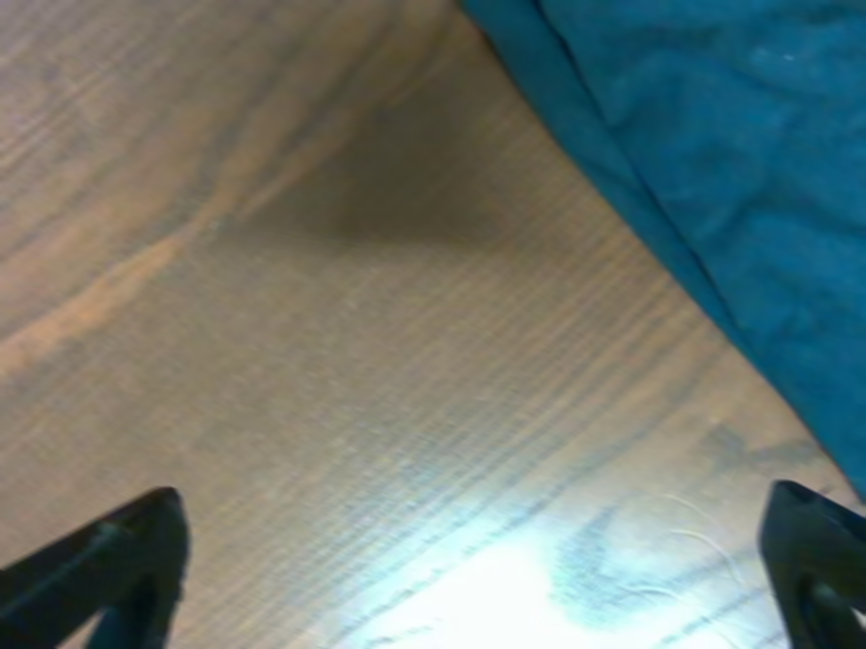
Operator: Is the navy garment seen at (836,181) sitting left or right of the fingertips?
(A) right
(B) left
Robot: A
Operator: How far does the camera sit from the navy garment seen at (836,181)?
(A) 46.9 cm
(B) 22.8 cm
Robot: B
